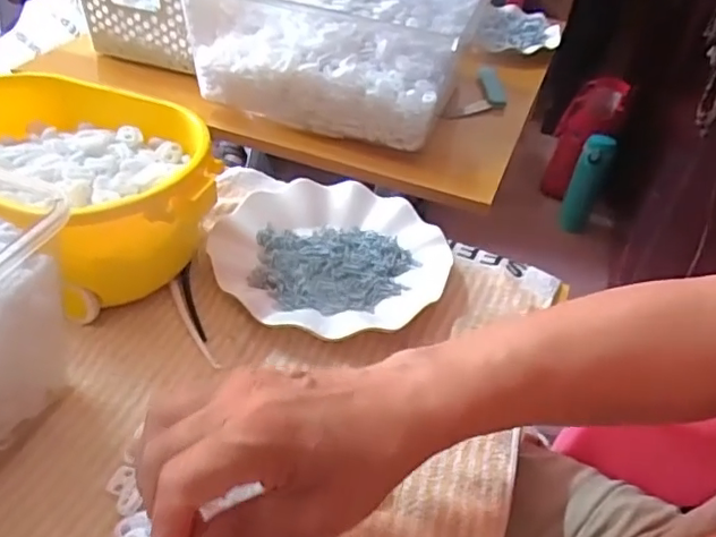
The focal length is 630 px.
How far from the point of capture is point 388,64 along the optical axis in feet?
2.09

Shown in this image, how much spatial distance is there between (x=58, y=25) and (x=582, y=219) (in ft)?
4.63

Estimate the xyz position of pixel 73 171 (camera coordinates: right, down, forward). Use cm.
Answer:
(-20.6, -7.0, 44.2)

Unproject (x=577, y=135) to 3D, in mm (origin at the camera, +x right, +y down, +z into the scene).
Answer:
(504, -308, 1497)

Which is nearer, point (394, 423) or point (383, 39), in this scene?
point (394, 423)

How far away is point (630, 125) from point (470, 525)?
1289mm

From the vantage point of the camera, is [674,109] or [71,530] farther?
[674,109]

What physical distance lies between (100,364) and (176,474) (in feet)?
0.64

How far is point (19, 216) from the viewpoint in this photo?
36.9cm

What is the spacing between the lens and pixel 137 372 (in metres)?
0.41

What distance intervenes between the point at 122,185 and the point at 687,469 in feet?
1.46

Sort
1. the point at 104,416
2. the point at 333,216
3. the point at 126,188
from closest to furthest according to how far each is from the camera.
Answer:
the point at 104,416
the point at 126,188
the point at 333,216

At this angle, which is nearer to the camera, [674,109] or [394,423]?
[394,423]

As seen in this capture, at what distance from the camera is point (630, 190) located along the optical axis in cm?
150.0

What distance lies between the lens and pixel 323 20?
0.63m

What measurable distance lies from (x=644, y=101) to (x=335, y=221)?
110.4cm

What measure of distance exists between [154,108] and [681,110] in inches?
49.82

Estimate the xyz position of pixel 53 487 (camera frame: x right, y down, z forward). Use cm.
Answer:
(-17.6, 12.7, 35.3)

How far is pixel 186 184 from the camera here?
16.15 inches

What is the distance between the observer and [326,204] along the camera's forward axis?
57.2 cm

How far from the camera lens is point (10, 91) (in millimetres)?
505

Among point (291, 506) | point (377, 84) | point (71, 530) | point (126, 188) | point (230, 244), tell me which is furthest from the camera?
point (377, 84)

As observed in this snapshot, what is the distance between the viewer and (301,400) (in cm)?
26.8
